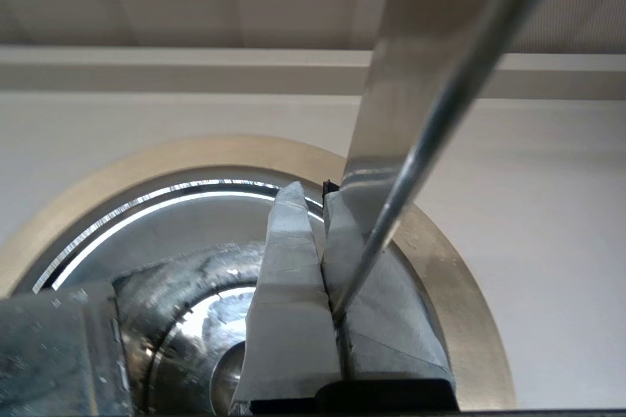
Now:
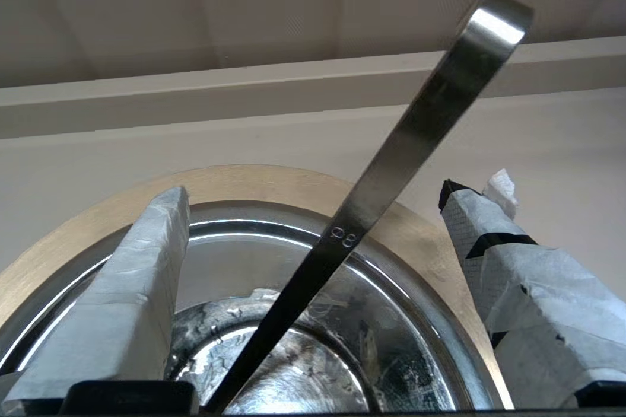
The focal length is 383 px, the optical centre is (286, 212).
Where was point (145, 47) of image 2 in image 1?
[180, 23]
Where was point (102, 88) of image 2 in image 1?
[140, 56]
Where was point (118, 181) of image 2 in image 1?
[146, 138]
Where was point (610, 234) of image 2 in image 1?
[565, 227]
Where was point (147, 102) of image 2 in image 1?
[178, 72]
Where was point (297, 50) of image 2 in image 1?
[314, 39]
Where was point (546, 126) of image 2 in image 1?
[527, 129]
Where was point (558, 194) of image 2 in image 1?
[527, 189]
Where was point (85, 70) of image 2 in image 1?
[126, 38]
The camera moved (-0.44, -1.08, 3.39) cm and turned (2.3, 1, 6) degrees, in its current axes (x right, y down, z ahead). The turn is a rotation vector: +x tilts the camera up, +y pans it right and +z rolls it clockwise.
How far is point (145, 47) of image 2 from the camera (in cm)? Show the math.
Match in image 1: (180, 23)
Lens distortion: small
Corrected for the turn = (180, 23) rotated by (-2.3, -1, -6) degrees = (157, 53)
Disparity in x = 157 − 145 = 12 px
Pixels from centre = 157 − 286 = -129 px
Depth = (focal length × move right − pixels from centre × move ahead) / disparity = (383 × (-0.44) − (-129) × 3.39) / 12 = (-168.52 − (-437.31)) / 12 = 268.79 / 12 = 22.4 cm
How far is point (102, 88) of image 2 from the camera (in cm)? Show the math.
Match in image 1: (140, 56)
Lens distortion: small
Corrected for the turn = (140, 56) rotated by (-2.3, -1, -6) degrees = (120, 89)
Disparity in x = 120 − 102 = 18 px
Pixels from centre = 120 − 286 = -166 px
Depth = (focal length × move right − pixels from centre × move ahead) / disparity = (383 × (-0.44) − (-166) × 3.39) / 18 = (-168.52 − (-562.74)) / 18 = 394.22 / 18 = 21.9 cm
